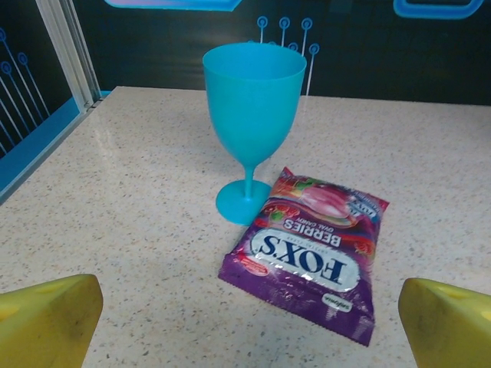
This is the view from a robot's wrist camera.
Is the teal goblet at (253, 115) less than 3 inches from where the fingers end?
(A) No
(B) Yes
Answer: (A) No
